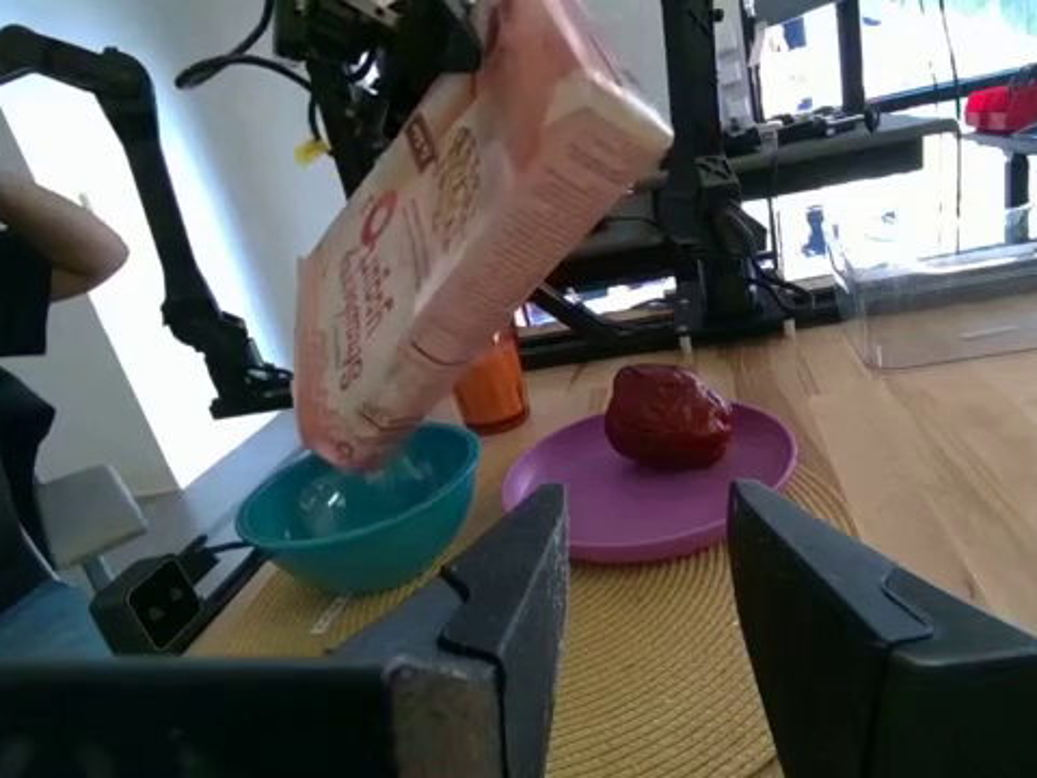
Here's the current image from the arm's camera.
**Quick one: is the red fruit at 668,420 under 34 millimeters wide? (Y/N)**
N

**So how far away from us is the red fruit at 668,420 in this picture?**
460 millimeters

**distance the purple plate at 649,515 and the red fruit at 668,420**
63 millimeters

**Camera distance of the teal bowl at 307,517?**
471 millimeters

